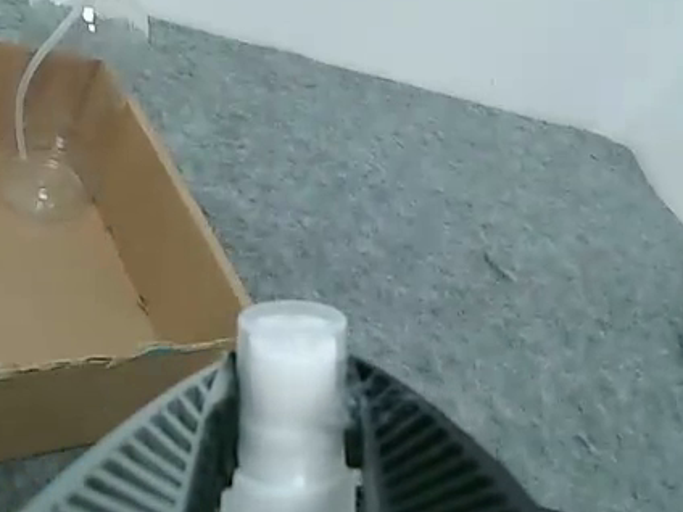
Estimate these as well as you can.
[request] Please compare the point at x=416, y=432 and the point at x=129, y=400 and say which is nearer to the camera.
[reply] point at x=416, y=432
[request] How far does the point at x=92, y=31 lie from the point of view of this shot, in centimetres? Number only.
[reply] 31.1
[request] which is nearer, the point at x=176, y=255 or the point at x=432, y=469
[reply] point at x=432, y=469
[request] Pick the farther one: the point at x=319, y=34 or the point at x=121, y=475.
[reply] point at x=319, y=34
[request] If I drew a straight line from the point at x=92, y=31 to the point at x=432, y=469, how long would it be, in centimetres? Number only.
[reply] 27.3
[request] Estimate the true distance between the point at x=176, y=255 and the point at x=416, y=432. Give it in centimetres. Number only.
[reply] 23.9
